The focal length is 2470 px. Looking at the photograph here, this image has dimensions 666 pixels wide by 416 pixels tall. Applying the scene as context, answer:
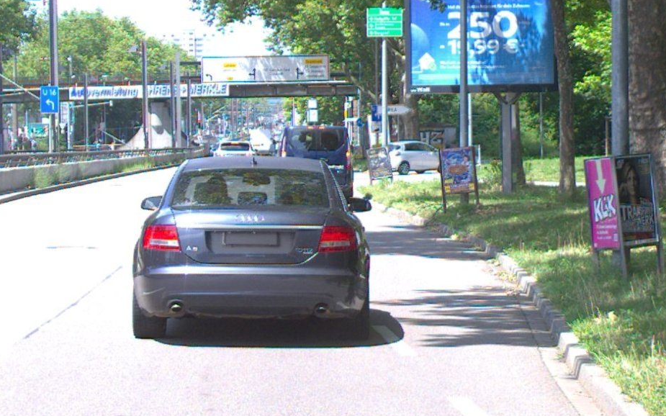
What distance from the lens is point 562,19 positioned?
193 feet

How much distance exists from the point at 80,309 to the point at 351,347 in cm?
477

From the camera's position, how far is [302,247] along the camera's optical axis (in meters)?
18.0

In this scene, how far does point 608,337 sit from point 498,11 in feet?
135

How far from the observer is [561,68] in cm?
5868

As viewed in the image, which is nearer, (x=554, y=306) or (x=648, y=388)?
(x=648, y=388)

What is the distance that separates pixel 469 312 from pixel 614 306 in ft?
8.68

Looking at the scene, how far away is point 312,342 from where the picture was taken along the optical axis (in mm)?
19709

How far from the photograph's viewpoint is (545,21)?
5879 centimetres

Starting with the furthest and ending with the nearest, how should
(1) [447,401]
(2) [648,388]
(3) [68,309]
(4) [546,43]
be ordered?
(4) [546,43], (3) [68,309], (1) [447,401], (2) [648,388]

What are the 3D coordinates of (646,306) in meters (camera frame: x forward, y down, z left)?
(20.77, 0.82, -2.64)

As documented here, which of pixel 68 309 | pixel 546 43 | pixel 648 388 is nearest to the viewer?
pixel 648 388

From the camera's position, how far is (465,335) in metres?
20.6

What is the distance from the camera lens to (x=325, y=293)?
1789 centimetres

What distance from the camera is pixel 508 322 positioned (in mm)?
22046

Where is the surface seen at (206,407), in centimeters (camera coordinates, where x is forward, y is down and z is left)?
(1473, 118, 76)

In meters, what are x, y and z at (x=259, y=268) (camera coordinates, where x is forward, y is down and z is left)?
(17.81, 0.43, 0.53)

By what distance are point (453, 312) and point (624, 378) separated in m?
8.08

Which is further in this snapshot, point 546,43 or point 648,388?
point 546,43

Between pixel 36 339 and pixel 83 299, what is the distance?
16.5ft

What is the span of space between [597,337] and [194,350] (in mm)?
3031

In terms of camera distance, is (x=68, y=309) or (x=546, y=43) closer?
(x=68, y=309)

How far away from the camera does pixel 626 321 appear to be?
63.4 ft
